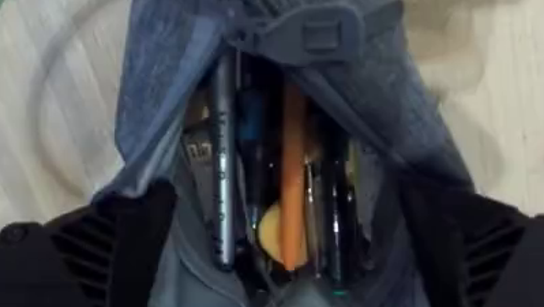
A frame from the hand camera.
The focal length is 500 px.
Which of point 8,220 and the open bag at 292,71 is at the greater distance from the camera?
point 8,220
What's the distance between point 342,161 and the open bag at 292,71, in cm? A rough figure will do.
6 cm
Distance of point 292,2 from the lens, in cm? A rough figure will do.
19 cm
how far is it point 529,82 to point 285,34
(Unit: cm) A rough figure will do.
13 cm
